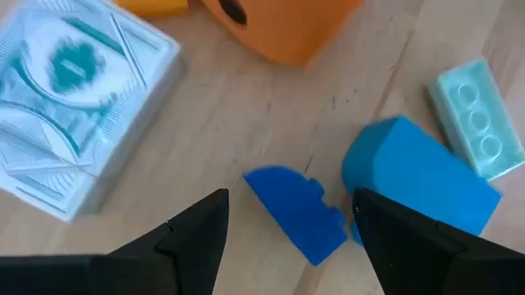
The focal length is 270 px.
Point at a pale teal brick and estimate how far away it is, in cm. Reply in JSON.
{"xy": [474, 117], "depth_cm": 14.6}
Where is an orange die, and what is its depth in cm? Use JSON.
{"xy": [282, 24], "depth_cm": 10.1}
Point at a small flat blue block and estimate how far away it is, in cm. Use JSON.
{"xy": [297, 211], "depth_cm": 10.9}
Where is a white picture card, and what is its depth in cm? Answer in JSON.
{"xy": [74, 106], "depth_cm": 11.1}
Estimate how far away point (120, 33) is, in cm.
11.6
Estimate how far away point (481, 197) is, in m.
0.12
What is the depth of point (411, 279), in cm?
7.0
